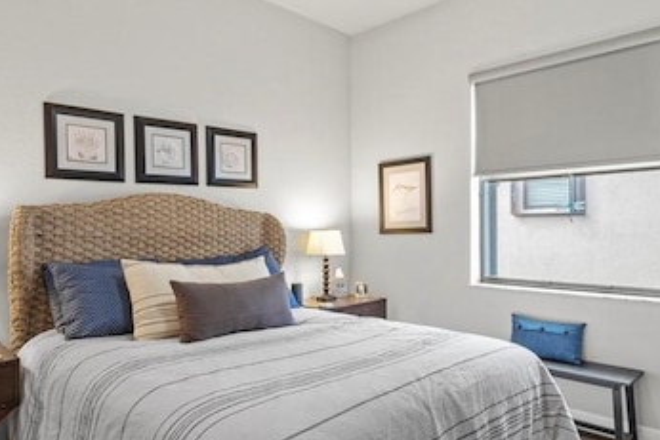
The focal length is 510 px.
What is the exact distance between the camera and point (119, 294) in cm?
259

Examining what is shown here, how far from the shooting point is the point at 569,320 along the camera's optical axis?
3.12 meters

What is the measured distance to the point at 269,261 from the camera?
11.0 feet

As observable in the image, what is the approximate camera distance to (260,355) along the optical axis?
1994 millimetres

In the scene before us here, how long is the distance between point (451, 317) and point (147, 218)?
7.26ft

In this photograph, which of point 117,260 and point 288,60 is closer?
point 117,260

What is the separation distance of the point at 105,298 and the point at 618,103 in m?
3.01

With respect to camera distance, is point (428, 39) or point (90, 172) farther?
point (428, 39)

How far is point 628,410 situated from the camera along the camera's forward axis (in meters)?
2.76

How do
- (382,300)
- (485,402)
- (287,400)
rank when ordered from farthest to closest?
(382,300) → (485,402) → (287,400)

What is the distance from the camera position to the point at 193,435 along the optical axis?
1.33m

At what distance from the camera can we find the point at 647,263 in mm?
3012

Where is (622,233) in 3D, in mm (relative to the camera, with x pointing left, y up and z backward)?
(-1862, -89, -3148)

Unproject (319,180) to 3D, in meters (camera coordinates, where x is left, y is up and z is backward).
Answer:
(0.07, 0.32, -4.29)

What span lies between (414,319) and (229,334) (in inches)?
78.4

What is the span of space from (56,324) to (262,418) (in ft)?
5.62

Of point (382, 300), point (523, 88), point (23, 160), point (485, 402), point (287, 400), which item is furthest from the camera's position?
point (382, 300)

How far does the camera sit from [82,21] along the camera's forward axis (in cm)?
305

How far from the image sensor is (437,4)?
3.89 meters

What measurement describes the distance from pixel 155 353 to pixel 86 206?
123 cm

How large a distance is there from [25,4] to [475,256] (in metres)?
3.13

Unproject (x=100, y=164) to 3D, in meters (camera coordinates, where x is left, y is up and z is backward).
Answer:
(1.33, 0.32, -3.10)

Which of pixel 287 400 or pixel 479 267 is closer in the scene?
pixel 287 400
